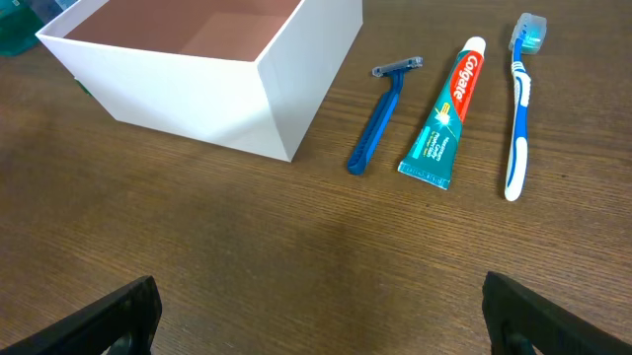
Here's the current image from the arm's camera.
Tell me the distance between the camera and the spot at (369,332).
The spot at (369,332) sits 0.180 metres from the camera.

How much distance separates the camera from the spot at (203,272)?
Seen from the camera, the spot at (203,272) lies at a depth of 0.216 metres.

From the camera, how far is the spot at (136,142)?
Relative to the camera, the spot at (136,142) sits at a depth of 0.299 metres.

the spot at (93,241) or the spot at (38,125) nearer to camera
Of the spot at (93,241) and the spot at (38,125), the lower depth value goes to the spot at (93,241).

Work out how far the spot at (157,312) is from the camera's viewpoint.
The spot at (157,312) appears at a camera distance of 0.096 metres.

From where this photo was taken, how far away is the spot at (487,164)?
Measured from the camera, the spot at (487,164) is 0.227 metres away.

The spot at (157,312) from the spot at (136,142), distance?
The segment joining the spot at (157,312) and the spot at (136,142) has a length of 0.246 metres.

